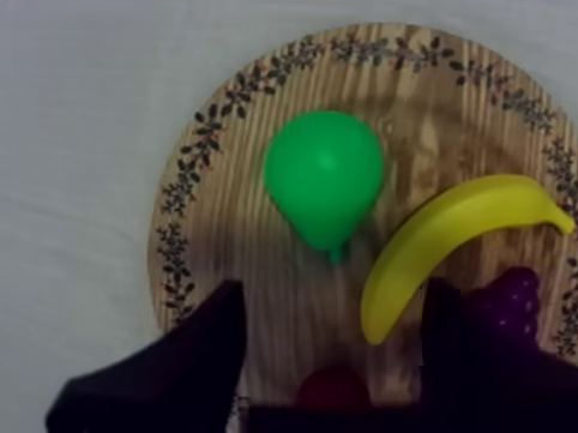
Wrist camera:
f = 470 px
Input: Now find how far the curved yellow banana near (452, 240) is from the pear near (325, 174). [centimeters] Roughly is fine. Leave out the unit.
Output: 9
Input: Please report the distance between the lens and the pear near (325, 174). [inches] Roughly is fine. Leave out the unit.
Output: 10
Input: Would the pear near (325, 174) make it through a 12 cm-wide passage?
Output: Yes.
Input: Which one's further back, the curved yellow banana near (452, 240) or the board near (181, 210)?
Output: board
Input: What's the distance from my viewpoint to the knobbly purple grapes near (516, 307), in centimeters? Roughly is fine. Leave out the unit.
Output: 27
